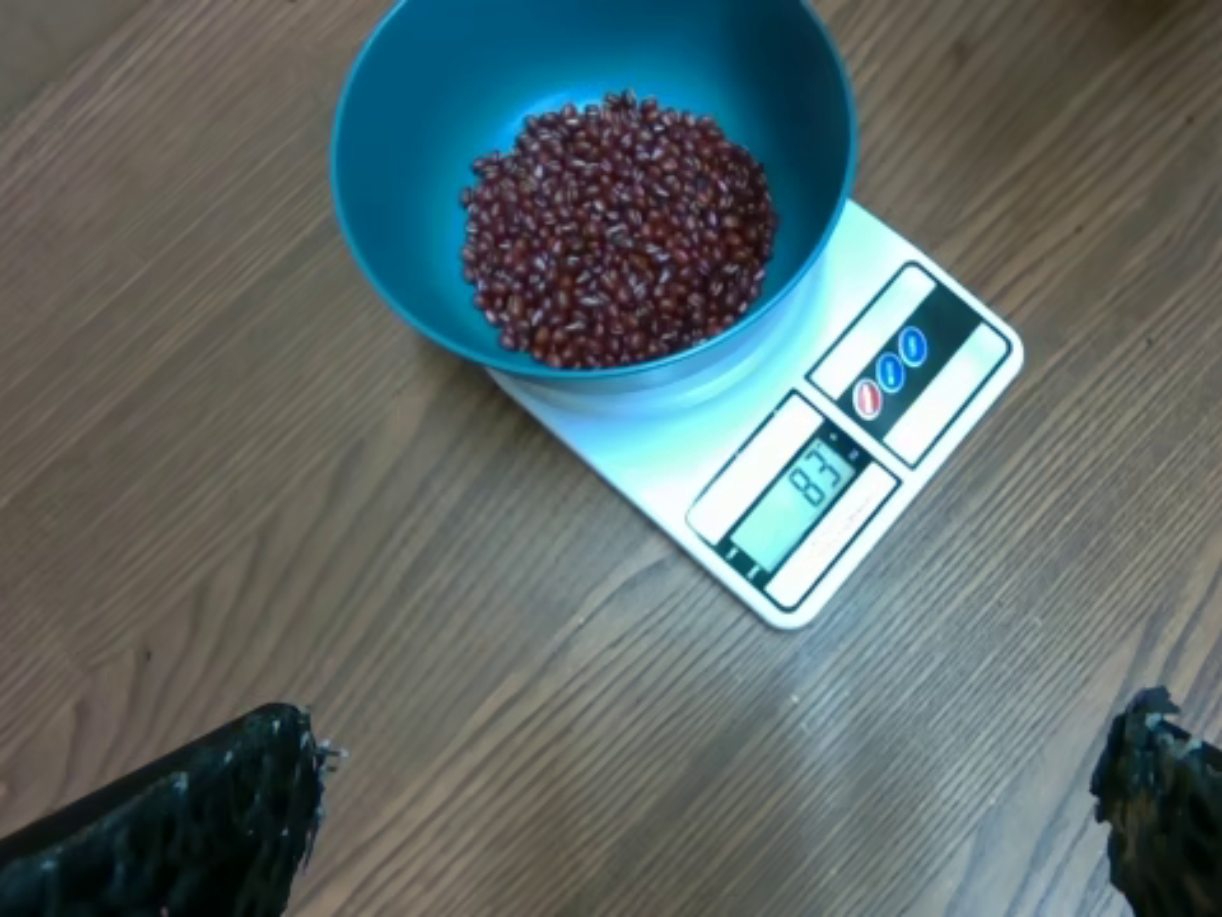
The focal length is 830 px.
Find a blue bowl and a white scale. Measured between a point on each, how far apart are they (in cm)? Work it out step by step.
Blue bowl: pixel (472, 64), depth ≈ 30.3 cm
White scale: pixel (772, 454), depth ≈ 31.6 cm
Difference in the image plane ≈ 18.1 cm
Depth difference = 31.6 - 30.3 = 1.3 cm
Total distance = √(difference in the image plane² + depth difference²) = √(18.1² + 1.3²) = 18.1 cm
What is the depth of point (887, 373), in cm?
32.4
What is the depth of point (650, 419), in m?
0.32
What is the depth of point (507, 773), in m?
0.31
